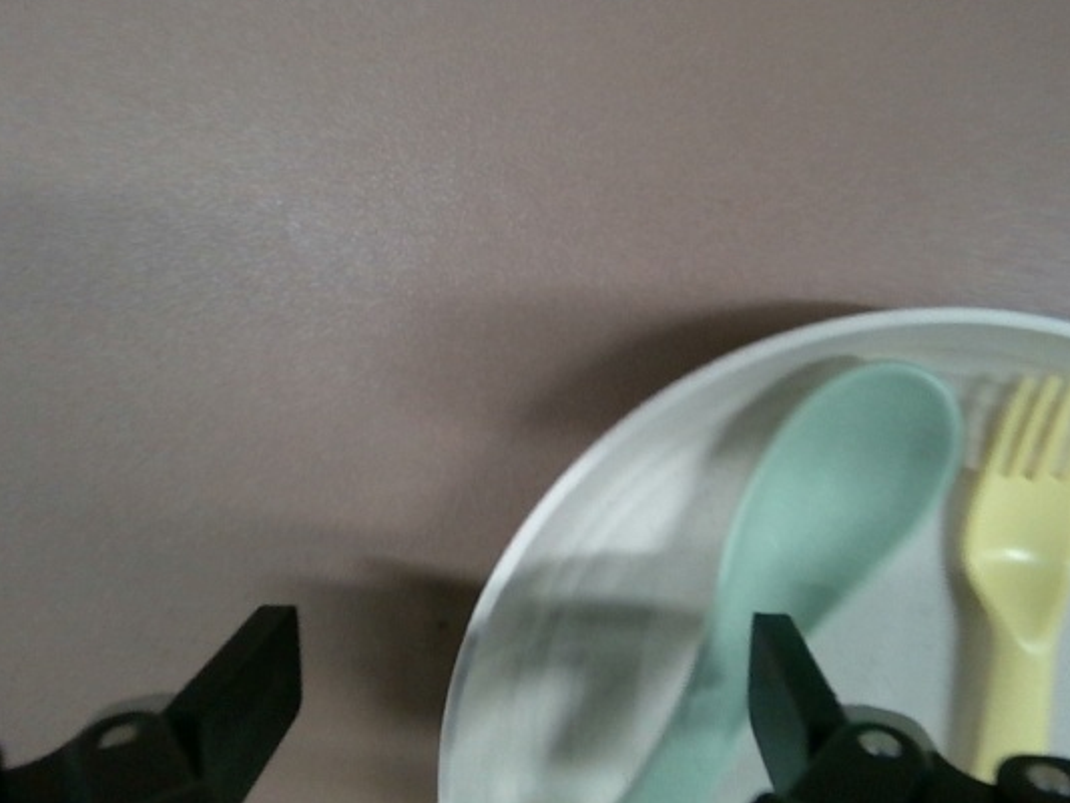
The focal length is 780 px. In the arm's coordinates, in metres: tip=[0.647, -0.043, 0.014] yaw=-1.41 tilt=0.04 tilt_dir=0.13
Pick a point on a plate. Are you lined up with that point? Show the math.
Plate: pixel (579, 647)
Going straight down, the gripper lands at: (528, 638)
Error right in the picture ≈ 0.011 m
Error up in the picture ≈ -0.003 m
Picture right, in the arm's axes = (cos(yaw), sin(yaw)) = (cos(-1.41), sin(-1.41)) = (0.160, -0.987)
Picture up, in the arm's axes = (-sin(yaw), cos(yaw)) = (0.987, 0.160)
Move = error right * picture right + error up * picture up = 0.011 * (0.160, -0.987) + (-0.003) * (0.987, 0.160) = (-0.001, -0.011) m
Goal = tip + move = (0.647, -0.043) + (-0.001, -0.011) = (0.646, -0.054) m
Distance to move = sqrt((-0.001)^2 + (-0.011)^2) = 0.011 m
Lined up (within 0.02 m)? 0.011 < 0.02, so yes
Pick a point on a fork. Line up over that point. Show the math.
Fork: pixel (1020, 545)
Going straight down, the gripper lands at: (528, 638)
Error right in the picture ≈ 0.110 m
Error up in the picture ≈ 0.020 m
Picture right, in the arm's axes = (cos(yaw), sin(yaw)) = (cos(-1.41), sin(-1.41)) = (0.160, -0.987)
Picture up, in the arm's axes = (-sin(yaw), cos(yaw)) = (0.987, 0.160)
Move = error right * picture right + error up * picture up = 0.110 * (0.160, -0.987) + 0.020 * (0.987, 0.160) = (0.037, -0.105) m
Goal = tip + move = (0.647, -0.043) + (0.037, -0.105) = (0.684, -0.148) m
Distance to move = sqrt(0.037^2 + (-0.105)^2) = 0.111 m
Lined up to begin with (within 0.02 m)? 0.111 >= 0.02, so no
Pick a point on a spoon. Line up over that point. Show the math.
Spoon: pixel (860, 464)
Going straight down, the gripper lands at: (528, 638)
Error right in the picture ≈ 0.071 m
Error up in the picture ≈ 0.040 m
Picture right, in the arm's axes = (cos(yaw), sin(yaw)) = (cos(-1.41), sin(-1.41)) = (0.160, -0.987)
Picture up, in the arm's axes = (-sin(yaw), cos(yaw)) = (0.987, 0.160)
Move = error right * picture right + error up * picture up = 0.071 * (0.160, -0.987) + 0.040 * (0.987, 0.160) = (0.051, -0.064) m
Goal = tip + move = (0.647, -0.043) + (0.051, -0.064) = (0.698, -0.107) m
Distance to move = sqrt(0.051^2 + (-0.064)^2) = 0.082 m
Lined up to begin with (within 0.02 m)? 0.082 >= 0.02, so no
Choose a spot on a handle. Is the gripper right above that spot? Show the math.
Handle: pixel (1020, 675)
Going straight down, the gripper lands at: (528, 638)
Error right in the picture ≈ 0.109 m
Error up in the picture ≈ -0.010 m
Picture right, in the arm's axes = (cos(yaw), sin(yaw)) = (cos(-1.41), sin(-1.41)) = (0.160, -0.987)
Picture up, in the arm's axes = (-sin(yaw), cos(yaw)) = (0.987, 0.160)
Move = error right * picture right + error up * picture up = 0.109 * (0.160, -0.987) + (-0.010) * (0.987, 0.160) = (0.008, -0.109) m
Goal = tip + move = (0.647, -0.043) + (0.008, -0.109) = (0.655, -0.152) m
Distance to move = sqrt(0.008^2 + (-0.109)^2) = 0.109 m
Lined up (within 0.02 m)? 0.109 >= 0.02, so no
